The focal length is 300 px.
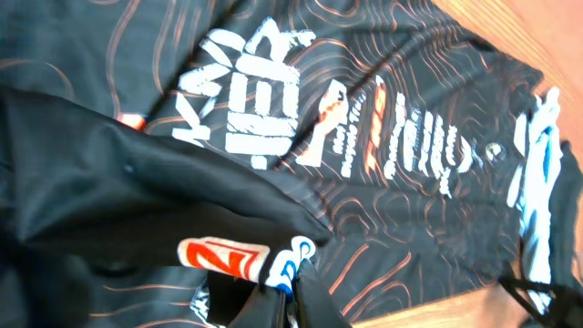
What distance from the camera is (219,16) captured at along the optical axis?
0.616 ft

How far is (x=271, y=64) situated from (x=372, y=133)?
0.395 feet

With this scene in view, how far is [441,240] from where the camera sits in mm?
366

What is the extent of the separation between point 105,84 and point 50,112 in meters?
0.033

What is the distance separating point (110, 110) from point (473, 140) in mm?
418

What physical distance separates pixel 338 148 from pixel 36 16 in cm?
20.6

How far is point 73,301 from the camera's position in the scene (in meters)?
0.146

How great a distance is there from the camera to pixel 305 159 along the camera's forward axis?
235mm

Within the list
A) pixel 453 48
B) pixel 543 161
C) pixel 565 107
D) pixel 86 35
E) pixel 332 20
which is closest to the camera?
pixel 86 35

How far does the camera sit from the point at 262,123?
210mm

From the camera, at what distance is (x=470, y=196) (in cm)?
40.4

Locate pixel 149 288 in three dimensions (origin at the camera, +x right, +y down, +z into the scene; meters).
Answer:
(-0.080, 0.069, 0.164)

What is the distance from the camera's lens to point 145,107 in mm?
167

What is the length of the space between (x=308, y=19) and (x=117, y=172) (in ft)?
0.568

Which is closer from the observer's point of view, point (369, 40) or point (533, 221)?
point (369, 40)

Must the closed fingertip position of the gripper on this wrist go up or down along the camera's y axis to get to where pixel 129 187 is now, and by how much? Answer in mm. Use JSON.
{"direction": "up", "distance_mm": 22}

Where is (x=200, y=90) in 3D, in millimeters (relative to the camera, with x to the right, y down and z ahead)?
(-57, -46, 184)

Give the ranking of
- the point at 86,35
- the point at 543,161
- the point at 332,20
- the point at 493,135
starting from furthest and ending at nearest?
1. the point at 543,161
2. the point at 493,135
3. the point at 332,20
4. the point at 86,35

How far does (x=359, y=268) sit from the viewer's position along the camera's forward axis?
0.922ft

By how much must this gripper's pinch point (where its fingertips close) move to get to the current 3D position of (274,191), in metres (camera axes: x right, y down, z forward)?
(-0.011, -0.016, 0.100)

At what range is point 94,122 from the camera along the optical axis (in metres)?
0.136

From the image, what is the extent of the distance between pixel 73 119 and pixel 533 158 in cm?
62.6

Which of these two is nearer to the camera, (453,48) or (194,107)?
(194,107)

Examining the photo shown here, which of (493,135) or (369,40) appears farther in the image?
(493,135)

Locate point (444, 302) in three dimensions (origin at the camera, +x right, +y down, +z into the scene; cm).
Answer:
(19.9, 17.9, 38.3)

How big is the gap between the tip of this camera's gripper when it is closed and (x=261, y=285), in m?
0.026

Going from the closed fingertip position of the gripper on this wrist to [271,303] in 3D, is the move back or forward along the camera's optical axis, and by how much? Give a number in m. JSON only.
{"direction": "back", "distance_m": 0.032}
